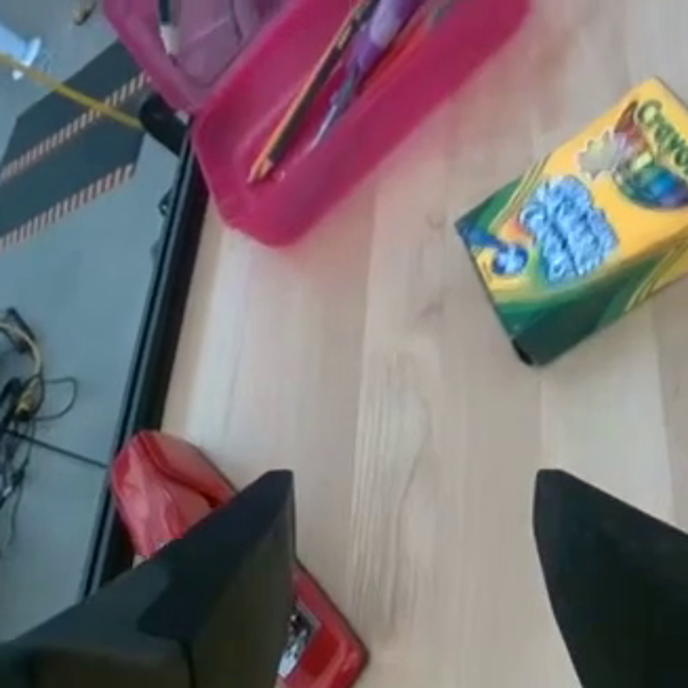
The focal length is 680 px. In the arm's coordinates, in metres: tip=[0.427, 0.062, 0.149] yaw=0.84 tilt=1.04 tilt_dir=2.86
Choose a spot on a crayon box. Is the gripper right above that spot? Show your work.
Crayon box: at (636, 211)
Going straight down, the gripper lands at: (669, 639)
Error right in the image: about 0.030 m, ignoring height (the point only appears left of the landing spot because of the viewpoint)
Error up in the image: about 0.139 m
Image right, in the arm's axes = (cos(yaw), sin(yaw)) = (cos(0.84), sin(0.84)) = (0.667, 0.745)
Image up, in the arm's axes = (-sin(yaw), cos(yaw)) = (-0.745, 0.667)
Move = error right * image right + error up * image up = 0.030 * (0.667, 0.745) + 0.139 * (-0.745, 0.667) = (-0.084, 0.115) m
New position = tip + move = (0.427, 0.062) + (-0.084, 0.115) = (0.343, 0.177) m
Length of the move = sqrt((-0.084)^2 + 0.115^2) = 0.142 m
Lined up (within 0.02 m)? 0.142 >= 0.02, so no
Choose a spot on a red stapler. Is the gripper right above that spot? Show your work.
Red stapler: at (329, 659)
Going straight down, the gripper lands at: (669, 639)
Error right in the image: about -0.128 m
Error up in the image: about 0.006 m, ignoring height (the point only appears below the landing spot because of the viewpoint)
Image right, in the arm's axes = (cos(yaw), sin(yaw)) = (cos(0.84), sin(0.84)) = (0.667, 0.745)
Image up, in the arm's axes = (-sin(yaw), cos(yaw)) = (-0.745, 0.667)
Move = error right * image right + error up * image up = -0.128 * (0.667, 0.745) + 0.006 * (-0.745, 0.667) = (-0.090, -0.091) m
New position = tip + move = (0.427, 0.062) + (-0.090, -0.091) = (0.337, -0.029) m
Length of the move = sqrt((-0.090)^2 + (-0.091)^2) = 0.128 m
Lined up (within 0.02 m)? 0.128 >= 0.02, so no
